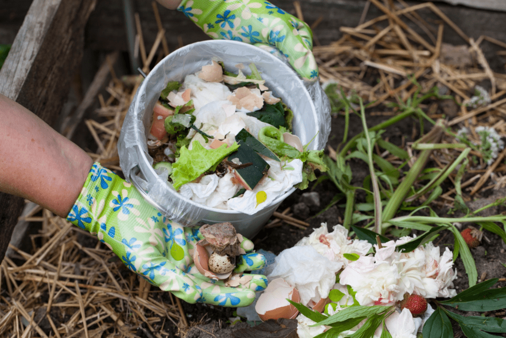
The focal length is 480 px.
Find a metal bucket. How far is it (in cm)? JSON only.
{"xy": [192, 63], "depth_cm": 58.1}
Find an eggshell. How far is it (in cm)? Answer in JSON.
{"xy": [277, 301], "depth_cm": 50.0}
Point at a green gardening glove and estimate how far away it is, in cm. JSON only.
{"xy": [156, 241], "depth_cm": 50.4}
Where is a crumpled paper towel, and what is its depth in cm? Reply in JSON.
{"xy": [306, 271], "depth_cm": 50.7}
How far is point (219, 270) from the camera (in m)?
0.487
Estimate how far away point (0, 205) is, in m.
0.516
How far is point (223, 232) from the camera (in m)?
0.472
